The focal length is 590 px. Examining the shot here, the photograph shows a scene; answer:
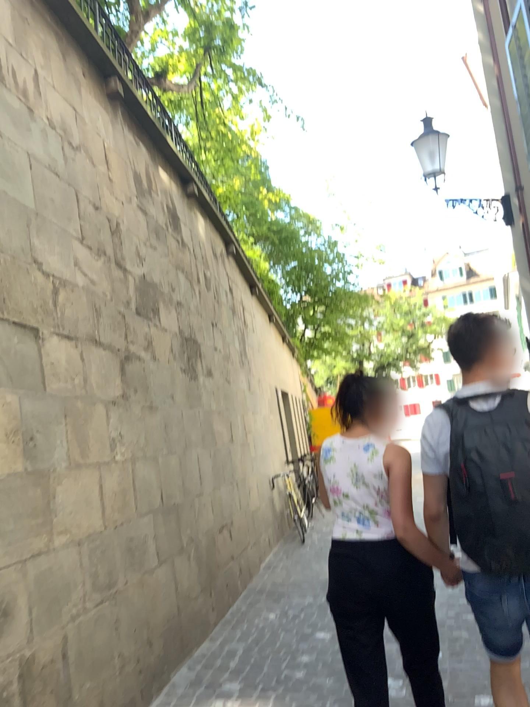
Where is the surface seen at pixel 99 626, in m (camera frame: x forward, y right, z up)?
(2.94, -0.83, -1.36)

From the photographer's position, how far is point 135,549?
3.51 metres

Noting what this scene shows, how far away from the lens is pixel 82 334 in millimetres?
3293

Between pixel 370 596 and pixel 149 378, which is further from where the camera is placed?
pixel 149 378

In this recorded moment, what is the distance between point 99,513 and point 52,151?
79.6 inches

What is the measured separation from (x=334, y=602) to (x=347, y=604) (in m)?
0.06

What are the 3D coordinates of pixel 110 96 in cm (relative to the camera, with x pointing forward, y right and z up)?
(464, -122, 199)

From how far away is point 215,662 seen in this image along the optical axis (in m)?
3.88

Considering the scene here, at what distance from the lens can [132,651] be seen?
3.26 meters

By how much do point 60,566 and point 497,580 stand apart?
188cm

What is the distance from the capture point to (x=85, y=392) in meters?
3.22

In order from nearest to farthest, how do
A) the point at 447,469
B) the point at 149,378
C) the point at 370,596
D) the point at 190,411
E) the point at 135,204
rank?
1. the point at 447,469
2. the point at 370,596
3. the point at 149,378
4. the point at 135,204
5. the point at 190,411

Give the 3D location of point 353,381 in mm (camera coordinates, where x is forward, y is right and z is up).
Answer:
(2367, 348, -118)

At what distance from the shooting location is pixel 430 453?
2.01 meters

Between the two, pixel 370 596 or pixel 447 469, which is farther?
pixel 370 596

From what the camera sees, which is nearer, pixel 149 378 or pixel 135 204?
pixel 149 378

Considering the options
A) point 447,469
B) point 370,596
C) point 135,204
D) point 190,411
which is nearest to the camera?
point 447,469

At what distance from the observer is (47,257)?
3035mm

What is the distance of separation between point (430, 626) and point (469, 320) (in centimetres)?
117

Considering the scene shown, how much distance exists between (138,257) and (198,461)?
175cm

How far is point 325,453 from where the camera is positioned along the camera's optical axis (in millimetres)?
2350

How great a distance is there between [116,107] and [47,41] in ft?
3.60

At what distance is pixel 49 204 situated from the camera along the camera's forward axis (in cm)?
319
